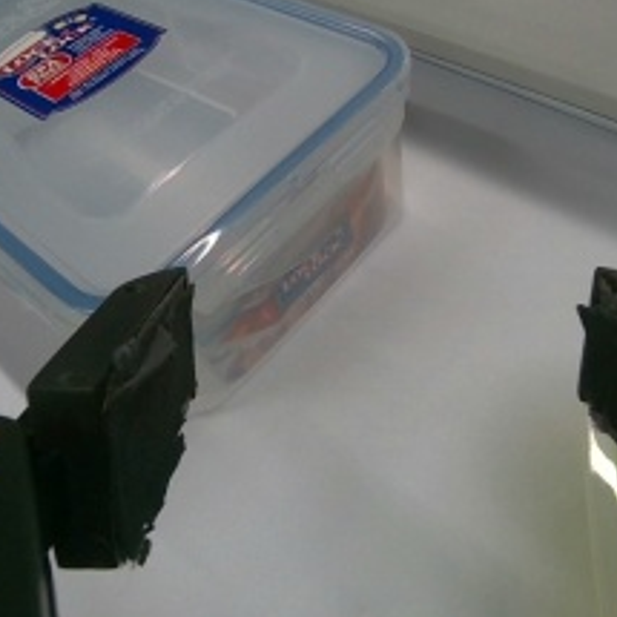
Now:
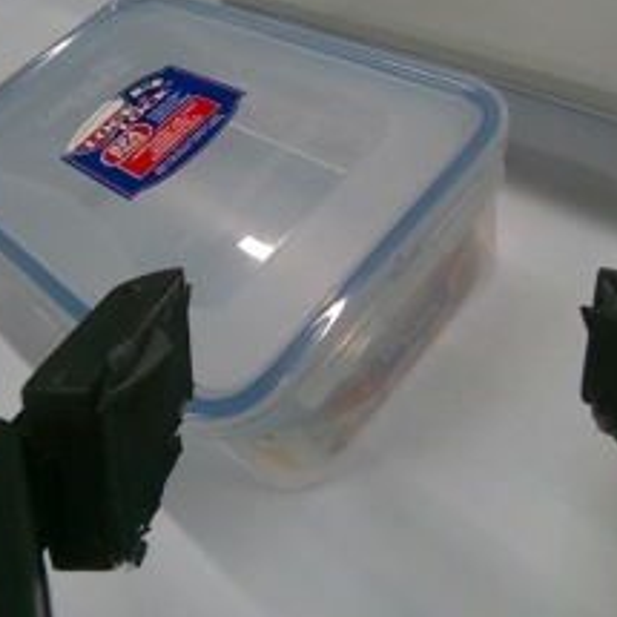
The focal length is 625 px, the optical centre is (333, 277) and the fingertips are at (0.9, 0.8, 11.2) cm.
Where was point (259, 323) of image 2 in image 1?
[154, 232]
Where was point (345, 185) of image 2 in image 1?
[251, 114]
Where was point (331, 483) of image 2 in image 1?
[229, 410]
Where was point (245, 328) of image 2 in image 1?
[139, 237]
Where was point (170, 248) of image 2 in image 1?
[78, 164]
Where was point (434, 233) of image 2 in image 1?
[331, 160]
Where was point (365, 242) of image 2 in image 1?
[265, 164]
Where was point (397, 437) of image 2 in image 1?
[298, 370]
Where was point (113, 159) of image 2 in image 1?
[29, 83]
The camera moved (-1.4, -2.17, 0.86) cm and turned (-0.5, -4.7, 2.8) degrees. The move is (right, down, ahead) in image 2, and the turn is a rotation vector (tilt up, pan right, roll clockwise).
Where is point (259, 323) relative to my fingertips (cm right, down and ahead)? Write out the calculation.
Match in image 1: (154, 232)
Lens distortion: small
Without the rotation = (154, 232) rotated by (0.5, 4.7, -2.8) degrees = (206, 235)
Shift in y = 235 − 323 = -88 px
Pixels from centre = 235 − 277 = -42 px
Depth = (focal length × move down − pixels from centre × move ahead) ÷ shift = (625 × (-2.17) − (-42) × 0.86) ÷ (-88) = (-1356.25 − (-36.12)) ÷ (-88) = -1320.13 ÷ (-88) = 15.0 cm
Right of the camera = (x − centre x) × depth ÷ focal length = (259 − 333) × 15.0 ÷ 625 = -1.8 cm
Down from the camera = (y − centre y) × depth ÷ focal length = (323 − 277) × 15.0 ÷ 625 = 1.1 cm
From the fingertips = (right, down, depth) − fingertips = (-1.8, 1.1, 15.0) − (0.9, 0.8, 11.2) = (-2.7, 0.3, 3.8) cm
If I closed now, would that point be between the fingertips? no
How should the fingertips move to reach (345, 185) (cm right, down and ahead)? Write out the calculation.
Match in image 1: (251, 114)
Lens distortion: small
Without the rotation = (251, 114) rotated by (0.5, 4.7, -2.8) degrees = (295, 112)
Shift in y = 112 − 185 = -73 px
Pixels from centre = 112 − 277 = -165 px
Depth = (focal length × move down − pixels from centre × move ahead) ÷ shift = (625 × (-2.17) − (-165) × 0.86) ÷ (-73) = (-1356.25 − (-141.9)) ÷ (-73) = -1214.35 ÷ (-73) = 16.6 cm
Right of the camera = (x − centre x) × depth ÷ focal length = (345 − 333) × 16.6 ÷ 625 = 0.3 cm
Down from the camera = (y − centre y) × depth ÷ focal length = (185 − 277) × 16.6 ÷ 625 = -2.4 cm
From the fingertips = (right, down, depth) − fingertips = (0.3, -2.4, 16.6) − (0.9, 0.8, 11.2) = (-0.6, -3.2, 5.4) cm
If I closed now, would that point be between the fingertips? no
